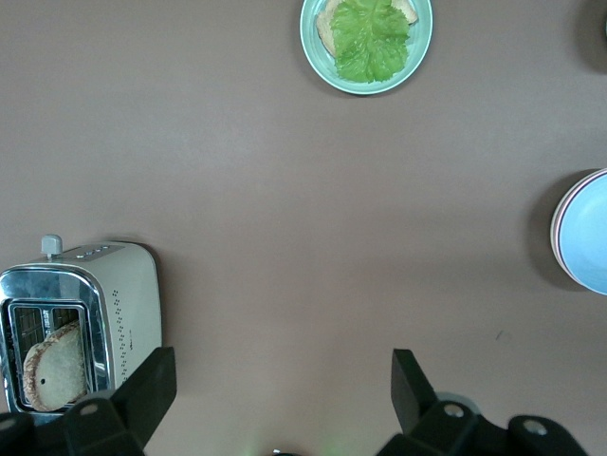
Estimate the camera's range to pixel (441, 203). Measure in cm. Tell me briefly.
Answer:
Approximately 61.6 centimetres.
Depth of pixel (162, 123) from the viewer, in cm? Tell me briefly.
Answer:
61.2 centimetres.
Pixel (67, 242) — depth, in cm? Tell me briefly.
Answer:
Somewhere near 65.4 centimetres.
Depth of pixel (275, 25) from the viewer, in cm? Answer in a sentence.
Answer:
I'd estimate 58.0 centimetres.
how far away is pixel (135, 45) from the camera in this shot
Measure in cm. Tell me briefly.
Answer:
Maybe 59.3 centimetres.
